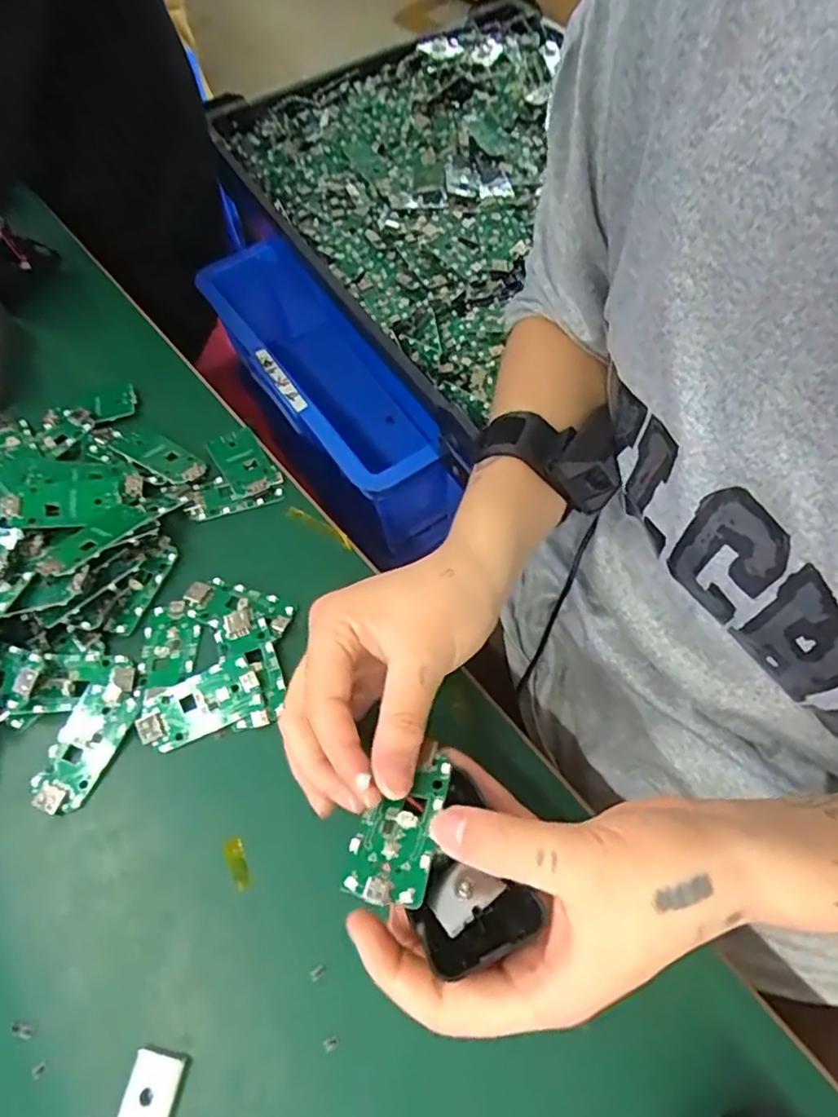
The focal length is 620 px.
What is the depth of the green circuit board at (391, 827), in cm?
24.1
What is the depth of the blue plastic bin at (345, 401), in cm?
73.2
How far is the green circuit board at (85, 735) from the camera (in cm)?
32.3
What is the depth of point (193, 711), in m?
0.324
